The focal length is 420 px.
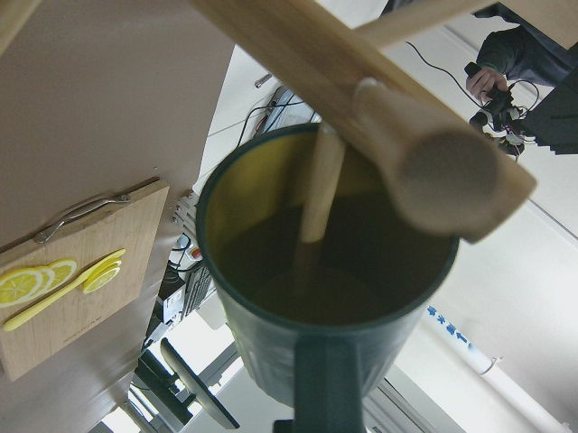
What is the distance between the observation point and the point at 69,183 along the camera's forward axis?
0.44 metres

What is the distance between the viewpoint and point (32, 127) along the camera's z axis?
351 mm

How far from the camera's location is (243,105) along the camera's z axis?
84.2 cm

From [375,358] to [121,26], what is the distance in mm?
343

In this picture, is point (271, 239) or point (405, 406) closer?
point (271, 239)

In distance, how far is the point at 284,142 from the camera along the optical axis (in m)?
0.14

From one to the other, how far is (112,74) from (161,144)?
148 millimetres

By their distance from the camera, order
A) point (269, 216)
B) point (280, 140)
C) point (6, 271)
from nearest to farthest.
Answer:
point (280, 140)
point (269, 216)
point (6, 271)

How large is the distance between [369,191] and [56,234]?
16.87 inches

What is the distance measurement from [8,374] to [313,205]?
67.8 cm

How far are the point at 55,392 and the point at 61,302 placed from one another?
439mm

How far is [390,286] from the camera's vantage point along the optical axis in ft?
0.56

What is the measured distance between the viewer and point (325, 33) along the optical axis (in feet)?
0.38

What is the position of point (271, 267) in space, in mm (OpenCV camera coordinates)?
(-8, 21, 184)

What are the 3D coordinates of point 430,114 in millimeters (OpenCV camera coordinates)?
(28, -21, 85)

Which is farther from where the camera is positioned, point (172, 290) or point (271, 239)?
point (172, 290)

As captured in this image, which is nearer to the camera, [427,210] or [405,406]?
[427,210]

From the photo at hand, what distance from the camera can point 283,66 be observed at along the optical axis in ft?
0.40

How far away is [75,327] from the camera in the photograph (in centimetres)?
68.1

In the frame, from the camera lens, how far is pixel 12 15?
127 mm

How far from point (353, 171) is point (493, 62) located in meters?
1.13

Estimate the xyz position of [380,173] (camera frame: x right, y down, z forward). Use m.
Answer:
(0.032, -0.016, 0.147)

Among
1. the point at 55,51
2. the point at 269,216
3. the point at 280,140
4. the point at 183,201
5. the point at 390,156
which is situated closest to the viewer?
the point at 390,156
